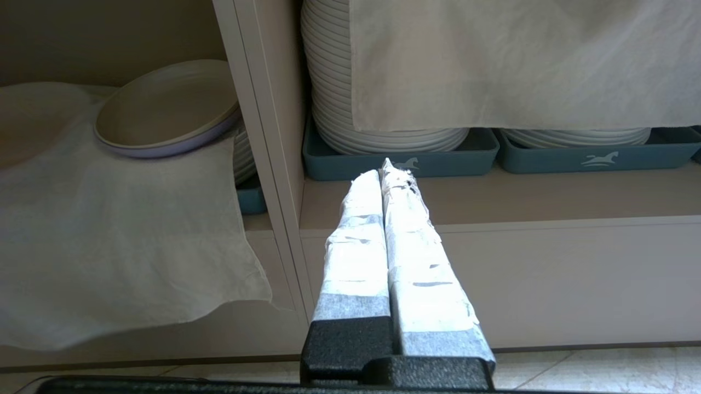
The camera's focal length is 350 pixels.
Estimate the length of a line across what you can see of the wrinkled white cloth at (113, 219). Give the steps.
Real span ≈ 31.4 cm
Edges: (90, 108), (137, 328)
Span in pixels = √((137 - 90)² + (328 - 108)²) = 225 px
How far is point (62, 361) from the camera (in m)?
0.669
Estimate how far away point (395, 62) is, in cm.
36.9
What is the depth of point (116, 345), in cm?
61.6
